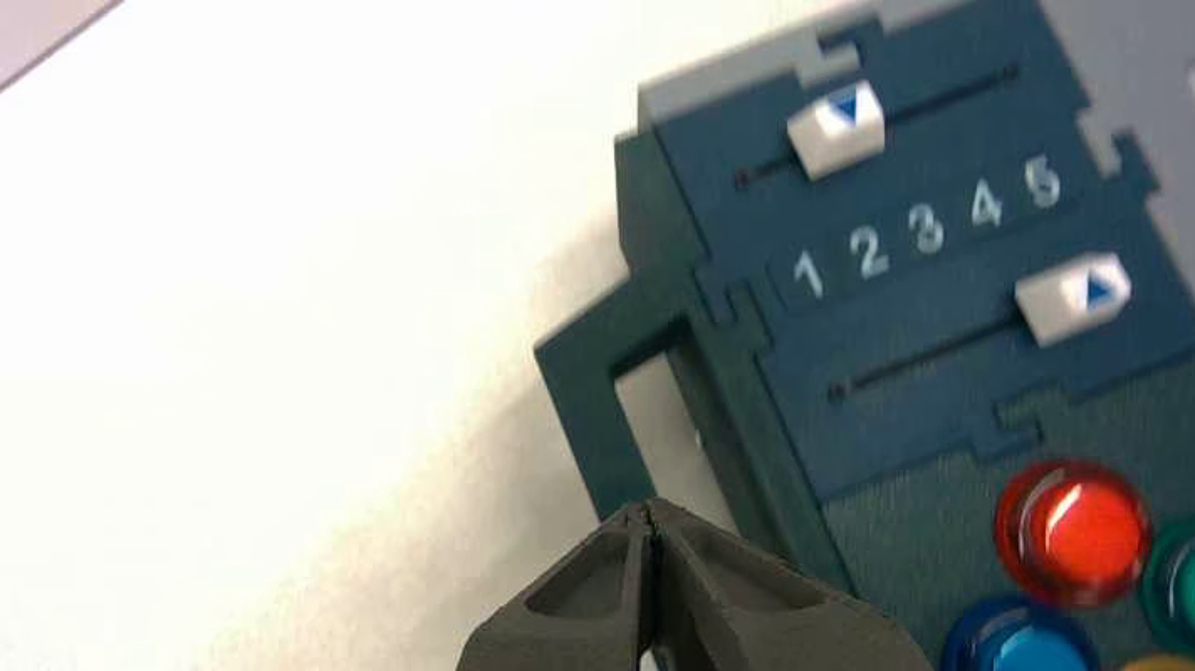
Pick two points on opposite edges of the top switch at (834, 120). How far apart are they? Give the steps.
Physical size ≈ 1.6 cm
Edges: (824, 96), (852, 162)
Size in the image = √((852 - 824)² + (162 - 96)²) = 72 px
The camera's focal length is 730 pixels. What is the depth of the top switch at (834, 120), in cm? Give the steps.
Depth = focal length · physical size / size in the image = 730 · 1.6 / 72 = 16.2 cm
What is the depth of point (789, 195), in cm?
17.2
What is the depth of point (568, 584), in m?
0.098
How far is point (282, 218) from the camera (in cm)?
26.7
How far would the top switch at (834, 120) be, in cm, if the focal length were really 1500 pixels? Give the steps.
Depth = focal length · physical size / size in the image = 1500 · 1.6 / 72 = 33.3 cm
